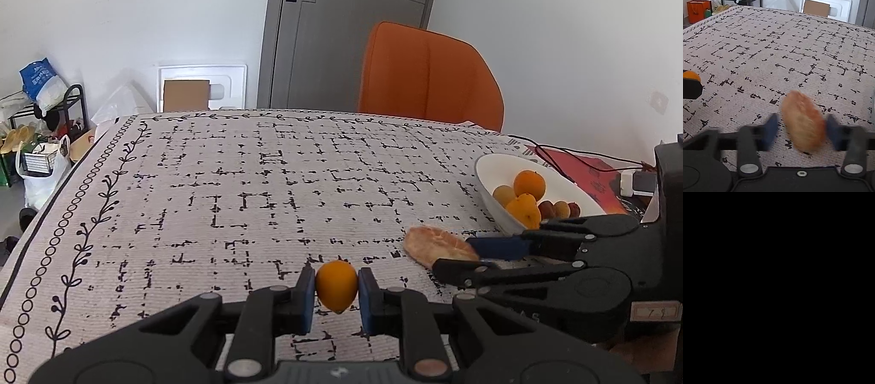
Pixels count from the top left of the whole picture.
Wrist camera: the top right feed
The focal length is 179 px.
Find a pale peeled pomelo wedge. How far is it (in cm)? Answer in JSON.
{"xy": [803, 124], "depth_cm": 12.8}
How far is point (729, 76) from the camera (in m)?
0.218
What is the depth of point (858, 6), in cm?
146.9
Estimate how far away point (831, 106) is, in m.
0.192
